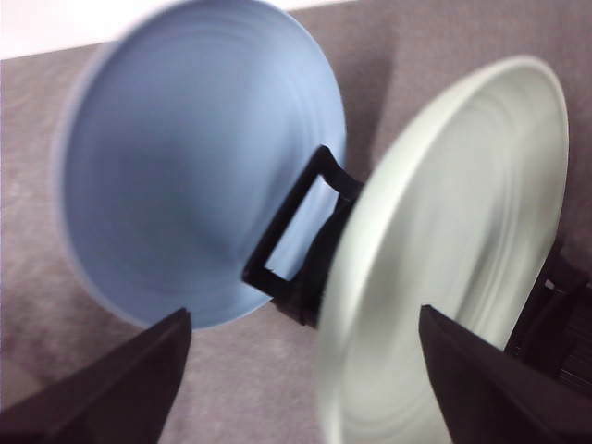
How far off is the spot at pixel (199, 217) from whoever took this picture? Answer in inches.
Approximately 10.7 in.
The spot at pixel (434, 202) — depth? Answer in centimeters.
The depth is 18.0 cm.
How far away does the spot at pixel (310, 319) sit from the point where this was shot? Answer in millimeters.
The depth is 298 mm.
